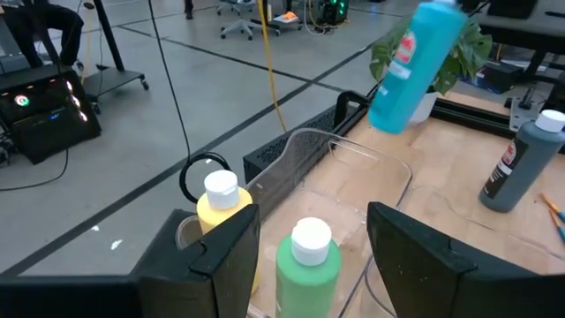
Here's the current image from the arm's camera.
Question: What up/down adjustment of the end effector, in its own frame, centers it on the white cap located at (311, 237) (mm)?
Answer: down by 59 millimetres

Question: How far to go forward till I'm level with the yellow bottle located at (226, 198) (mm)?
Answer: approximately 113 millimetres

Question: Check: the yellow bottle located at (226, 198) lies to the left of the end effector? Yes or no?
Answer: yes

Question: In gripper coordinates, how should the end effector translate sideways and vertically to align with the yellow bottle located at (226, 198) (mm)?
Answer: left by 58 millimetres and down by 53 millimetres

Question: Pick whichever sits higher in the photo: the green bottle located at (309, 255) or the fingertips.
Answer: the fingertips

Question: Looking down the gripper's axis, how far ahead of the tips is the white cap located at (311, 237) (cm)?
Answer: approximately 6.8 centimetres

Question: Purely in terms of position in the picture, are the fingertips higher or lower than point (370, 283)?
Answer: higher

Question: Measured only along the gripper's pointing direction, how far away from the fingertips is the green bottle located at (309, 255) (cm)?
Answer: approximately 6.3 centimetres

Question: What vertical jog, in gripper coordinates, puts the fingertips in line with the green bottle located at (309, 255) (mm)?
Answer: down by 70 millimetres

